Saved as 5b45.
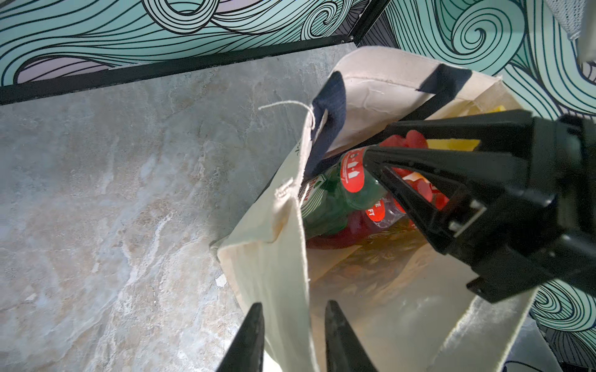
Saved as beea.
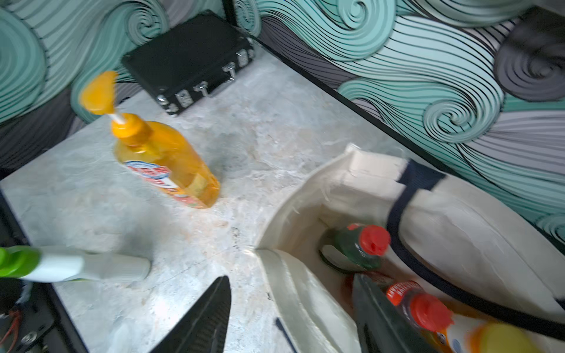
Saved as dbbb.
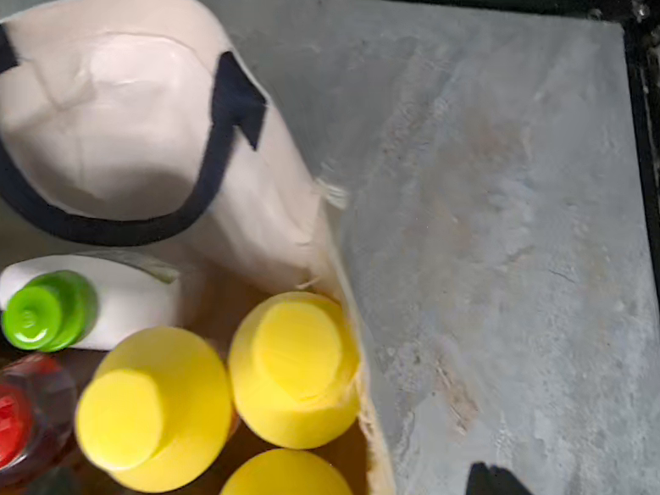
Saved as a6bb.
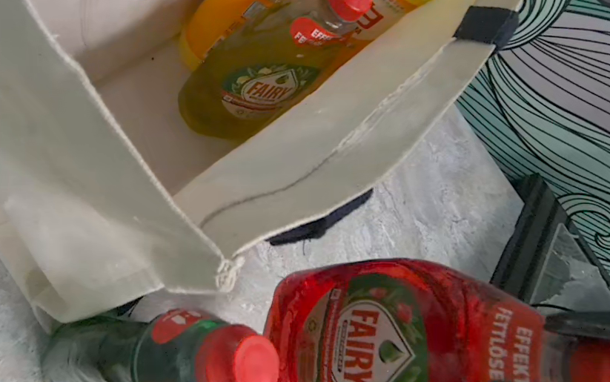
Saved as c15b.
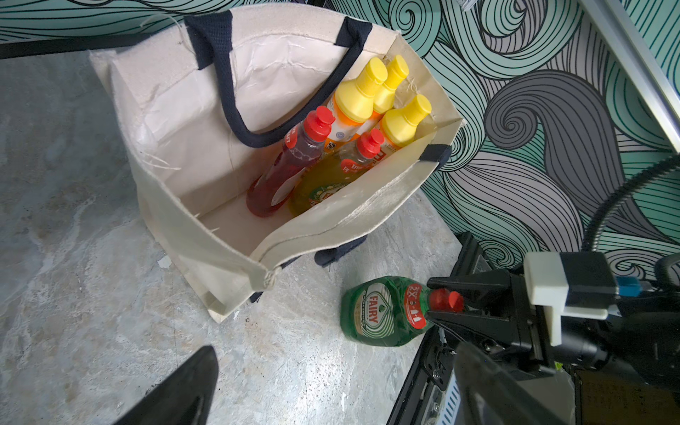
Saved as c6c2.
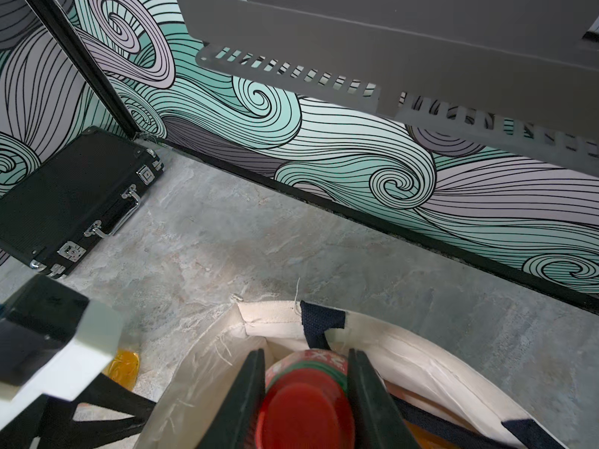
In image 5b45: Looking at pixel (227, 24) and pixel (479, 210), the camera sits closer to pixel (479, 210).
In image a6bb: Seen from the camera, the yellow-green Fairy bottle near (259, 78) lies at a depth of 372 millimetres.
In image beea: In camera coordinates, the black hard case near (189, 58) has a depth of 527 millimetres.
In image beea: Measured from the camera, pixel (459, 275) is 247 millimetres away.
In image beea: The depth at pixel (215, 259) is 392 millimetres.
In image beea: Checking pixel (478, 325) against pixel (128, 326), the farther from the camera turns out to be pixel (128, 326).
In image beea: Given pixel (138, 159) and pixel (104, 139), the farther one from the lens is pixel (104, 139).
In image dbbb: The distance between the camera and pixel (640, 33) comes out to 538 millimetres.
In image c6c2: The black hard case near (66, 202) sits 511 millimetres from the camera.
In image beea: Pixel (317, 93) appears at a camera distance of 575 millimetres.
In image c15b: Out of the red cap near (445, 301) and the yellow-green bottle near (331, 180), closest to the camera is the red cap.
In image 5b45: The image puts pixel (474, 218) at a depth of 114 millimetres.
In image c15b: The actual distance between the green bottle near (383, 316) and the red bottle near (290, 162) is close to 233 millimetres.
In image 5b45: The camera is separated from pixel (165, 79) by 335 millimetres.
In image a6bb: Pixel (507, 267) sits 676 millimetres from the camera.
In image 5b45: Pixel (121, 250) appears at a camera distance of 258 millimetres.
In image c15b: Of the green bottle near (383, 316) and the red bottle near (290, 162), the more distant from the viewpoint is the green bottle.
